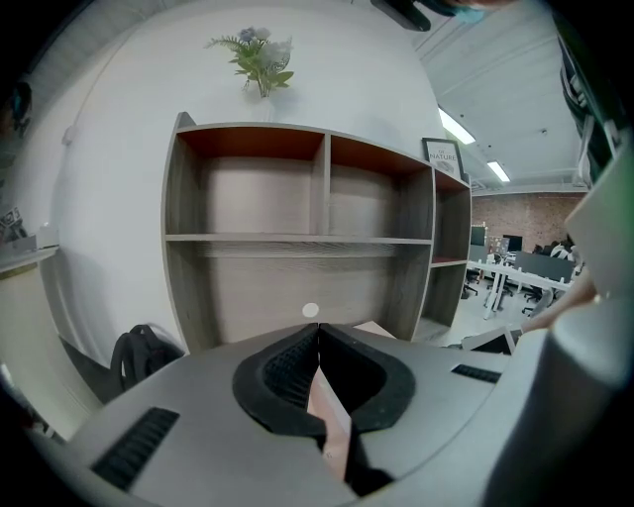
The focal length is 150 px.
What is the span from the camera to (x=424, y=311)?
0.58m

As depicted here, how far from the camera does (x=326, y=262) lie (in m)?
0.43

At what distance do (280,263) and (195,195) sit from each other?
28.8 centimetres

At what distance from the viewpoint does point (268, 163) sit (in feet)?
1.17

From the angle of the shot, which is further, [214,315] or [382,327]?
[382,327]

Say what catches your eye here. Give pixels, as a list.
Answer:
- black backpack (139,356)
- plant (260,59)

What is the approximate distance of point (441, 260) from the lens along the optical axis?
41.8 centimetres

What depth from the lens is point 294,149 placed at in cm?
31.4

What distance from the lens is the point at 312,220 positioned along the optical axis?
0.36 metres

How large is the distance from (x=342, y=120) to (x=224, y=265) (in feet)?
1.86

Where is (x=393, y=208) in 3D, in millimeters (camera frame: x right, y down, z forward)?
(255, -148, 463)

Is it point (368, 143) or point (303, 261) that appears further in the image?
point (303, 261)

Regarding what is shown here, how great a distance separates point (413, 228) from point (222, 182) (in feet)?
1.86

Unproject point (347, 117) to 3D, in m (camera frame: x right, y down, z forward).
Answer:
(0.095, -0.439, 0.385)

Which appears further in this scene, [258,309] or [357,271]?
[357,271]

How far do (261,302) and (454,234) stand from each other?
2.479ft

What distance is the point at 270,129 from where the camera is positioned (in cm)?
23.3

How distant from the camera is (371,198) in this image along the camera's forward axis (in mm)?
438
